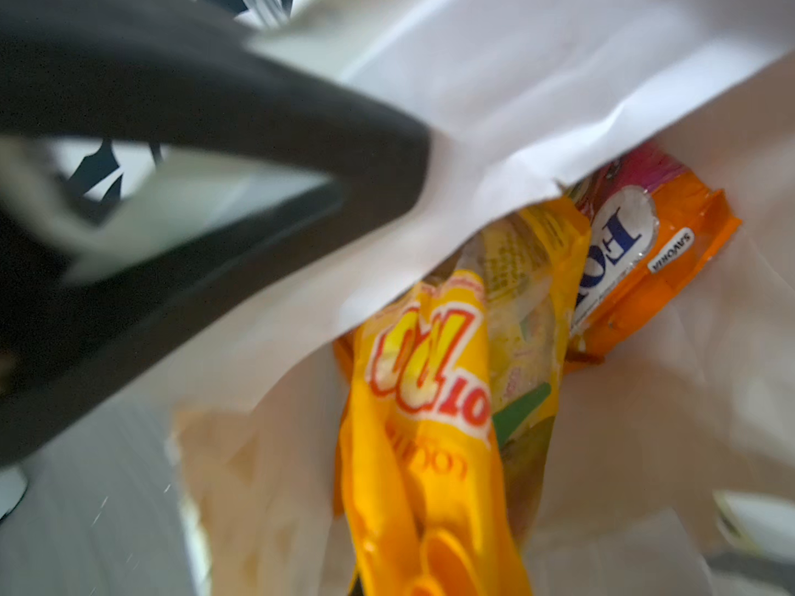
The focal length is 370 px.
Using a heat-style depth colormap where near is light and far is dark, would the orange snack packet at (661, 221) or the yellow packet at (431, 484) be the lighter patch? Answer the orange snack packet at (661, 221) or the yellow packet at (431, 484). The yellow packet.
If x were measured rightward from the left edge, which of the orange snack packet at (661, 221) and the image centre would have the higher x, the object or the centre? The object.
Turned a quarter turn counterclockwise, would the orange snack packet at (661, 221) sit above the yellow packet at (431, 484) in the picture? Yes.
